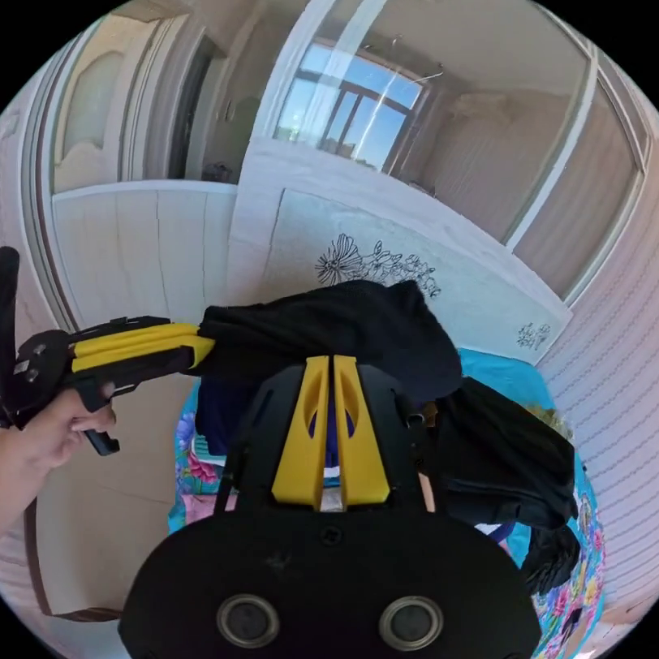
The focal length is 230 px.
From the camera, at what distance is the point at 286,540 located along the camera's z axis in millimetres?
38

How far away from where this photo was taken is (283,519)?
0.140 ft

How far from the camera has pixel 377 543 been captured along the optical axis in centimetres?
3.7

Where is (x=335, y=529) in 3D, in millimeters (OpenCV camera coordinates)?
(1, 47, 41)

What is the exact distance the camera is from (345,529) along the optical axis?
0.040 meters

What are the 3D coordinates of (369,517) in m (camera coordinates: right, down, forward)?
(0.010, 0.046, 0.043)

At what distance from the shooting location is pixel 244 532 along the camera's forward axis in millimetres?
38

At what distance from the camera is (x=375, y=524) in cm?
4.1

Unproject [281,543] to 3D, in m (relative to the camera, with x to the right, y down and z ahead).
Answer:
(-0.012, 0.049, 0.037)

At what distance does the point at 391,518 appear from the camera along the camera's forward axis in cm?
4.2

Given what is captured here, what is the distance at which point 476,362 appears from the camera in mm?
909

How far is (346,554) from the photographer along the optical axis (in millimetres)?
35
